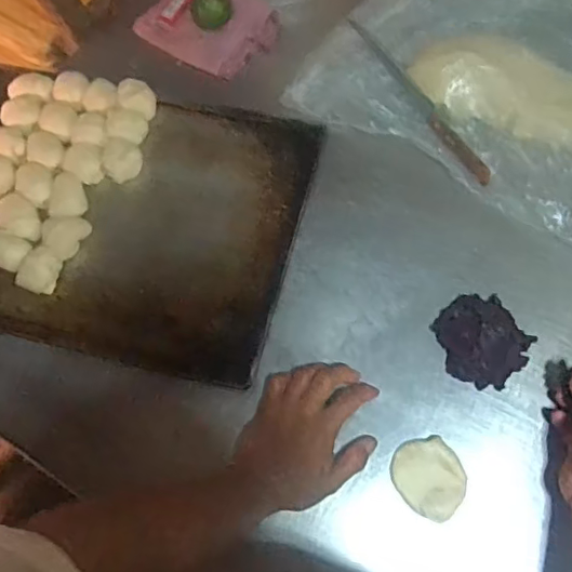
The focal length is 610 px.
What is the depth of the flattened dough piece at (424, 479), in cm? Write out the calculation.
Edges: (435, 435), (435, 522)
Physical span ≈ 8.5 cm
Span in pixels = 522 - 435 = 87 px
Distance from the camera = focal length · physical span / span in pixels = 610 · 8.5 / 87 = 59.6 cm
